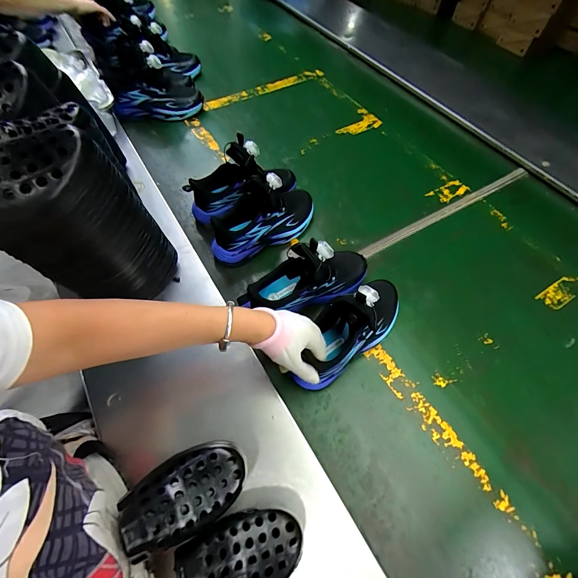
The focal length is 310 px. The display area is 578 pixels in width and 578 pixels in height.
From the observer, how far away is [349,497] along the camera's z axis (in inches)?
16.21

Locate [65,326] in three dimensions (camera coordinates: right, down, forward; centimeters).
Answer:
(-21.7, 3.7, 30.3)

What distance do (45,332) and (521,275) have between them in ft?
2.43

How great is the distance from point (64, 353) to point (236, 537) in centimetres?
25.2

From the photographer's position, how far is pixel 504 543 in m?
0.38

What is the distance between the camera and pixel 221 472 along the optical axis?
0.33 metres

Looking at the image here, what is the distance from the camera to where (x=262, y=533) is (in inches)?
12.69

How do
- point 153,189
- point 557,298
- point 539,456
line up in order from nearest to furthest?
point 539,456 < point 557,298 < point 153,189

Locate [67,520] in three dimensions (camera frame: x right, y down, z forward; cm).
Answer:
(-16.5, 17.2, 23.2)

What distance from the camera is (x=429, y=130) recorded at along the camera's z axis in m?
0.74

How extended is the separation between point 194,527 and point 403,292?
18.09 inches

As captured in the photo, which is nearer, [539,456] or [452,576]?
[452,576]

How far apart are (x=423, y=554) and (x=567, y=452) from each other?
0.820 ft

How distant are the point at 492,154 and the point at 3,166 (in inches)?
35.40

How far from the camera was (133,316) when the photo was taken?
1.094ft

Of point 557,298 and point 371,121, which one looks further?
point 371,121

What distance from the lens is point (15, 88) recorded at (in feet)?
1.35

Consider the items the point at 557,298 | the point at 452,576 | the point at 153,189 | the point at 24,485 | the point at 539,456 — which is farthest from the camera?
the point at 153,189

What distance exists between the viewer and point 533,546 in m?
0.38

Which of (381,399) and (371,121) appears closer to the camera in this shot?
(381,399)

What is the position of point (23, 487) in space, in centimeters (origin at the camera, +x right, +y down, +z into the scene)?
(-17.4, 13.0, 20.4)

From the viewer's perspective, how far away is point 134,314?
13.16 inches

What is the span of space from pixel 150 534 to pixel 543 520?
466 mm
